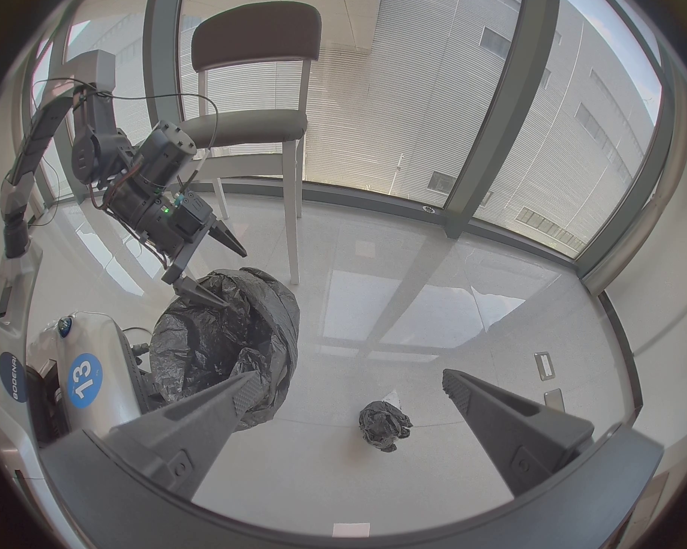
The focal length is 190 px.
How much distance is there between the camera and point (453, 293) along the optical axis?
2.172 ft

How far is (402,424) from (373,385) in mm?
166

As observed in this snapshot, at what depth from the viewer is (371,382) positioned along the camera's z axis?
0.44 meters

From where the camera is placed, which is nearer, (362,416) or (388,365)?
(362,416)

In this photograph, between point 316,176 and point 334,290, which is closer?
point 334,290

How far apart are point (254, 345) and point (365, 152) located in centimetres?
88.2

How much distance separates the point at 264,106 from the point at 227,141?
0.66 m

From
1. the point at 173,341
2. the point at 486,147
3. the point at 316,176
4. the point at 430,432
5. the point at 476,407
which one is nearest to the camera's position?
the point at 476,407

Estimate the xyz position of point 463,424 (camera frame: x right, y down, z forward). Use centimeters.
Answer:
(31.5, 39.5, 37.3)

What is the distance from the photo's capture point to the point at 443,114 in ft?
2.02

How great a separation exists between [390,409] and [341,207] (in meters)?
0.86

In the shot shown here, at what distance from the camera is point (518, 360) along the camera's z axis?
0.50 metres

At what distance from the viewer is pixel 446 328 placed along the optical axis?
0.56 metres

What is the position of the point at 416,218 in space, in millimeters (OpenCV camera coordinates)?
(372, -288, 929)

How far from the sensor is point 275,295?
29.5 centimetres

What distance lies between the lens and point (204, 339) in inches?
10.74

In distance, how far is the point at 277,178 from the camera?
92.6 centimetres

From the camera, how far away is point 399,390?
1.419ft

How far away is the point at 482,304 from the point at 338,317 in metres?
0.56

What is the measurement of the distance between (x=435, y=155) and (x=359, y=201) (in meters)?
0.42

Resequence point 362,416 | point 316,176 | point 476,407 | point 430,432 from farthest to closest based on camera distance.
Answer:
point 316,176, point 430,432, point 362,416, point 476,407

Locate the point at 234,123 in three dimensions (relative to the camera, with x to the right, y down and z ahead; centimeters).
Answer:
(-19.4, -26.7, 26.4)

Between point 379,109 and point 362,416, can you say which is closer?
point 362,416
